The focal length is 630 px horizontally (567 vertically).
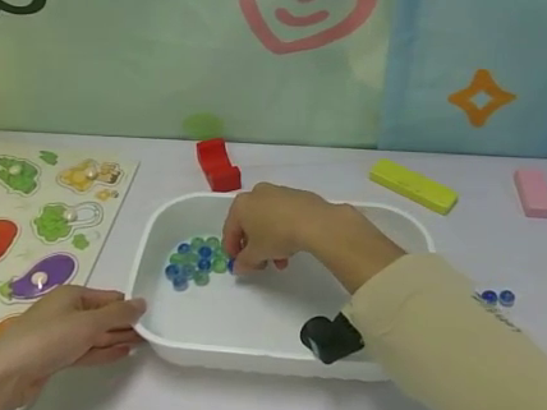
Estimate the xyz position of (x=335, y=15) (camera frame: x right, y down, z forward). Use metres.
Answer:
(0.056, -0.190, 0.554)

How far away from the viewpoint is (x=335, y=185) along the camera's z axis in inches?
25.59

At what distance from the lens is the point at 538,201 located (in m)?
0.645

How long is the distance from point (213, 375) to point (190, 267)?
10.9 centimetres

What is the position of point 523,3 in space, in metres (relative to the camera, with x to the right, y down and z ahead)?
(0.214, -0.192, 0.525)

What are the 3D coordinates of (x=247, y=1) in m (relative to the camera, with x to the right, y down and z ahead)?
(-0.023, -0.201, 0.541)

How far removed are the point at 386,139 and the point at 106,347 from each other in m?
0.373

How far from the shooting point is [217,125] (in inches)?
27.21

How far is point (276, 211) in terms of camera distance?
47.8cm

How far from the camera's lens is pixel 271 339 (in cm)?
52.5

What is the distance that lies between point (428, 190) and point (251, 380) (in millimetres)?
277

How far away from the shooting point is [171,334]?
53.3cm

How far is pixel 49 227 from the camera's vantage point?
1.982ft

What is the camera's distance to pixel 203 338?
531 millimetres

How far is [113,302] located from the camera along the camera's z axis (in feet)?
1.559
